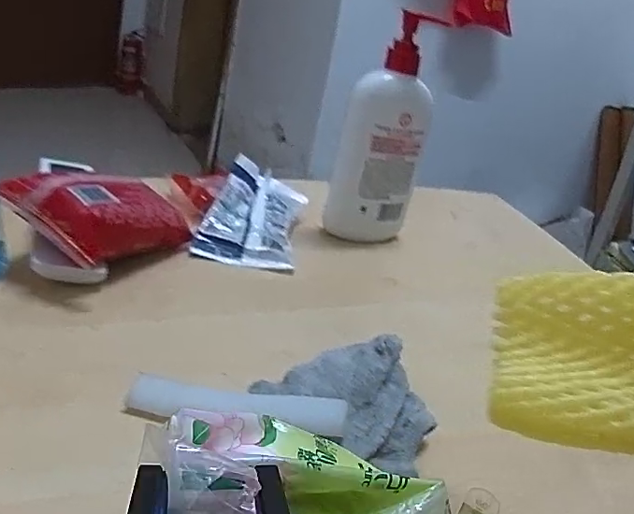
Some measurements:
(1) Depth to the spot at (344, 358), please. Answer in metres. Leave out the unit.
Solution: 0.307
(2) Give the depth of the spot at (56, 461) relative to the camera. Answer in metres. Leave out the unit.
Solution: 0.225
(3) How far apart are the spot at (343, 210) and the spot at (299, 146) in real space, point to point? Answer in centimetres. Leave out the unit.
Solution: 140.2
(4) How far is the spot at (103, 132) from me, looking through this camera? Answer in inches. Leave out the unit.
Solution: 115.4
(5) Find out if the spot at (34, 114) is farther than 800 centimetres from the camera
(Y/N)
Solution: N
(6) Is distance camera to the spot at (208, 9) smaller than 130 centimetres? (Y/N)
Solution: N
